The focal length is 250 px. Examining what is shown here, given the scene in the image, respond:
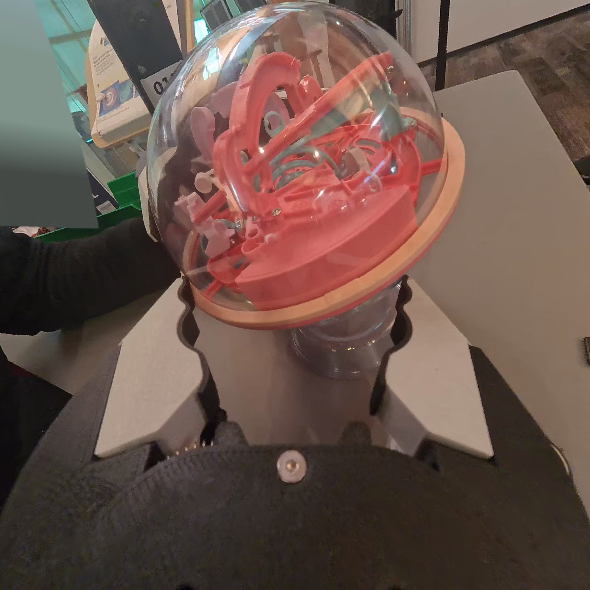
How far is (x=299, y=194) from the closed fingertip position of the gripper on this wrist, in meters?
0.067

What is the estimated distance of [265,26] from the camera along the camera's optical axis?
0.099 m

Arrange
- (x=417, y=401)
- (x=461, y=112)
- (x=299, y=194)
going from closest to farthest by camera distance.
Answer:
1. (x=417, y=401)
2. (x=299, y=194)
3. (x=461, y=112)

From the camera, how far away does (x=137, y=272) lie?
1.045ft

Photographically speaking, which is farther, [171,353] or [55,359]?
[55,359]

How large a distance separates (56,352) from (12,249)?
0.477 ft

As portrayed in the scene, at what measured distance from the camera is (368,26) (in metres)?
0.098

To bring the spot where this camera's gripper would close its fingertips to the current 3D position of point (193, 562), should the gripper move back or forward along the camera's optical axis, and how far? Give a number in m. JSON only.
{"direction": "back", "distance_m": 0.114}

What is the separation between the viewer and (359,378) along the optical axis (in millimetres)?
181

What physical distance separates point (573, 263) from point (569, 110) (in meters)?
2.339

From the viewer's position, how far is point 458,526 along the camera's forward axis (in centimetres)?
4.2

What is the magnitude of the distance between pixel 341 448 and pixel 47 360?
17.89 inches

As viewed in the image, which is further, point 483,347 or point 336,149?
point 483,347

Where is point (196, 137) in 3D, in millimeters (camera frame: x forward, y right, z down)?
(104, -41, -66)

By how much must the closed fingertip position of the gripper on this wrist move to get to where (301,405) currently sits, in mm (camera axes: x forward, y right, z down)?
(30, 4, 96)

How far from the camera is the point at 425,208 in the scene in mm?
92

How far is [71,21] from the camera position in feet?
13.956

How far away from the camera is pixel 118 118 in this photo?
0.527 m

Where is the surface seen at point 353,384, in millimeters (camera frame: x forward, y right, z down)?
(179, 42, 65)

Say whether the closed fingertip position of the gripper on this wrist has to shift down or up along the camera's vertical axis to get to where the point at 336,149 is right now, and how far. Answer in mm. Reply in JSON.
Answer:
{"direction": "up", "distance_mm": 38}

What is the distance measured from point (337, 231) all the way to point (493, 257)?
0.660 feet

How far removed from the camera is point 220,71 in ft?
0.333

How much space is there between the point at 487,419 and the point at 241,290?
83mm

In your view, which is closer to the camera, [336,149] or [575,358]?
[336,149]

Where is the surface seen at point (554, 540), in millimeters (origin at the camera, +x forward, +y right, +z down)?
(44, 46, 43)

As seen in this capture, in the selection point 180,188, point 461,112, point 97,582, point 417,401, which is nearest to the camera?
point 97,582

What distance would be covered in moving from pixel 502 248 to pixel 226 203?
0.237m
